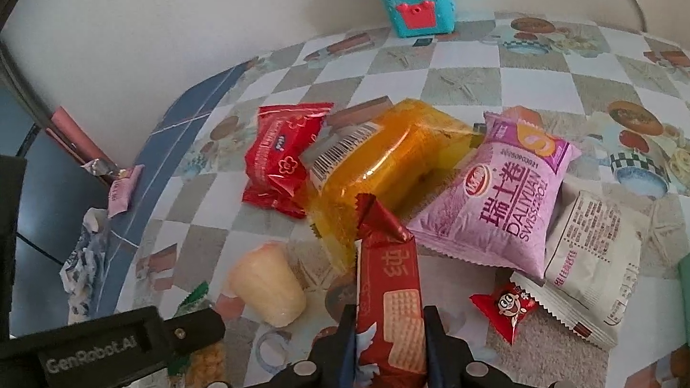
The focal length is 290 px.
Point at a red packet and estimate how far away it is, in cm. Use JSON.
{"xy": [282, 158], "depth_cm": 18.2}
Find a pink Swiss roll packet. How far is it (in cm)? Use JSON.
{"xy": [501, 205], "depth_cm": 11.7}
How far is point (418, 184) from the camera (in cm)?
17.1
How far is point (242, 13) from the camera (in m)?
0.337
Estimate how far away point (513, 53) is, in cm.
22.7
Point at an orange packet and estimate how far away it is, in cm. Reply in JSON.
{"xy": [391, 167], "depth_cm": 15.3}
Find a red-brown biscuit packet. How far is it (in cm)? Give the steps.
Pixel: (389, 281)
Opposite edges: (358, 296), (420, 291)
Span in pixels = √((420 − 358)² + (296 − 291)²) = 62 px
Physical span ≈ 2.4 cm
Depth = focal length × physical span ÷ span in pixels = 290 × 2.4 ÷ 62 = 11.2 cm
